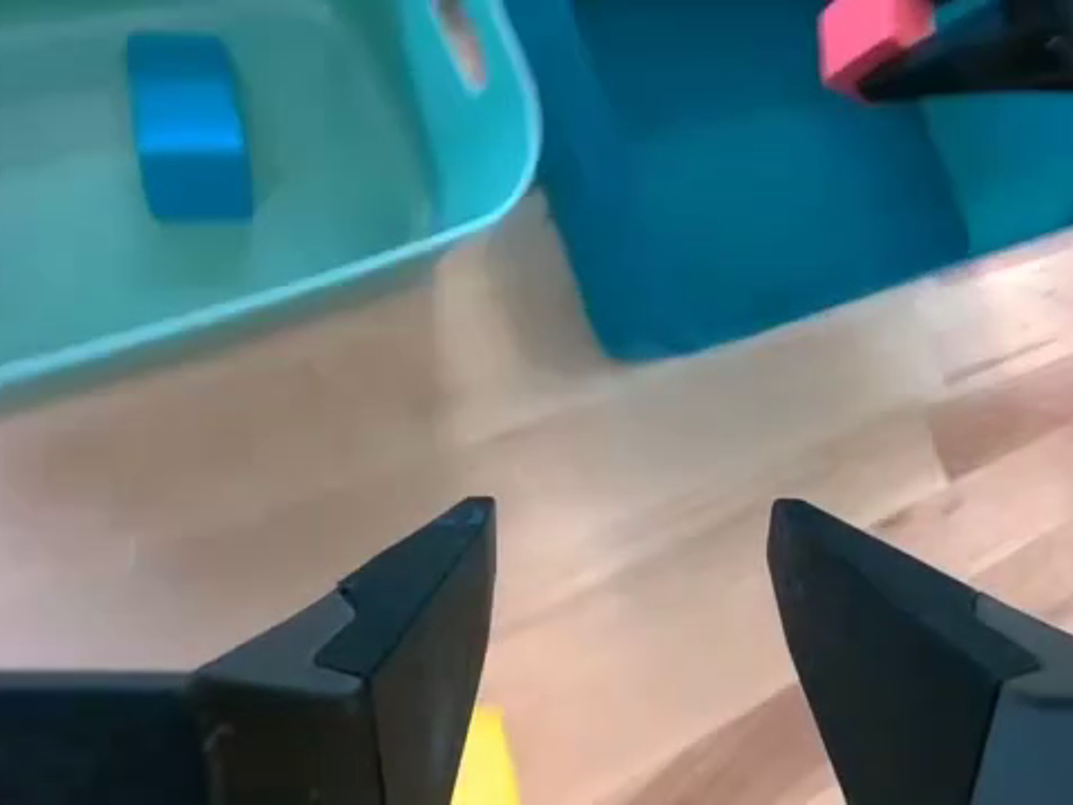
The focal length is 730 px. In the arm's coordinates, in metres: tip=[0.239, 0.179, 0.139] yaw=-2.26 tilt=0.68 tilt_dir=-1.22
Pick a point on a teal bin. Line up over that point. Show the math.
Teal bin: pixel (25, 271)
Spot straight below the gripper: (441, 559)
Error right in the image ≈ -0.132 m
Error up in the image ≈ 0.084 m
Image right, in the arm's axes = (cos(yaw), sin(yaw)) = (cos(-2.26), sin(-2.26)) = (-0.636, -0.772)
Image up, in the arm's axes = (-sin(yaw), cos(yaw)) = (0.772, -0.636)
Move = error right · image right + error up · image up = -0.132 · (-0.636, -0.772) + 0.084 · (0.772, -0.636) = (0.149, 0.048) m
Goal = tip + move = (0.239, 0.179) + (0.149, 0.048) = (0.388, 0.227) m
Length of the move = √(0.149² + 0.048²) = 0.157 m
Already lined up (within 0.02 m)? 0.157 ≥ 0.02, so no
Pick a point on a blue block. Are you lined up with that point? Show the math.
Blue block: pixel (195, 159)
Spot straight below the gripper: (441, 559)
Error right in the image ≈ -0.086 m
Error up in the image ≈ 0.117 m
Image right, in the arm's axes = (cos(yaw), sin(yaw)) = (cos(-2.26), sin(-2.26)) = (-0.636, -0.772)
Image up, in the arm's axes = (-sin(yaw), cos(yaw)) = (0.772, -0.636)
Move = error right · image right + error up · image up = -0.086 · (-0.636, -0.772) + 0.117 · (0.772, -0.636) = (0.145, -0.008) m
Goal = tip + move = (0.239, 0.179) + (0.145, -0.008) = (0.384, 0.171) m
Length of the move = √(0.145² + (-0.008)²) = 0.145 m
Lined up (within 0.02 m)? 0.145 ≥ 0.02, so no
